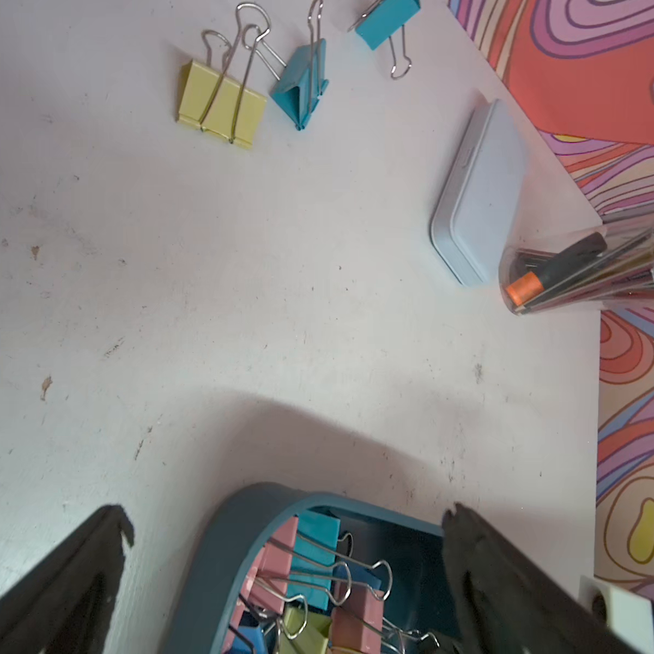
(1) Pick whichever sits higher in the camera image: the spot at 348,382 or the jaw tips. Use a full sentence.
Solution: In the camera image, the spot at 348,382 appears higher than the jaw tips.
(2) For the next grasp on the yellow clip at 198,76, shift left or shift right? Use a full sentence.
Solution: The yellow clip at 198,76 lies to the gripper's left.
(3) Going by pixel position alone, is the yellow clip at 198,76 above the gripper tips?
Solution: Yes.
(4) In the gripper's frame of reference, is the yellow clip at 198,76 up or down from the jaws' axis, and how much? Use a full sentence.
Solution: It's 11.1 cm up.
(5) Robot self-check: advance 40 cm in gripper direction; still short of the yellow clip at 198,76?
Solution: No
